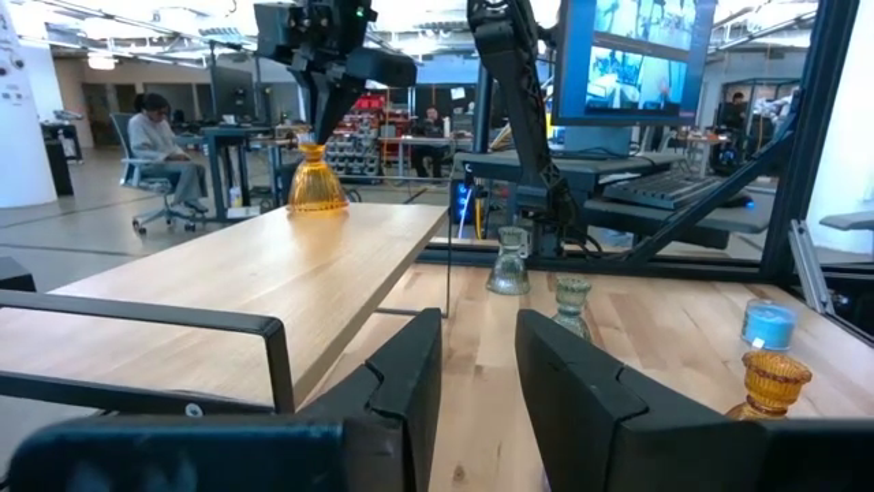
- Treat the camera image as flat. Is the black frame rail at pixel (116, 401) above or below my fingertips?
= below
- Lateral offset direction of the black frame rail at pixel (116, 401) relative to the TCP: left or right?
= left
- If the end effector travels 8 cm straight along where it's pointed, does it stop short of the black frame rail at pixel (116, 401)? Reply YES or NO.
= NO
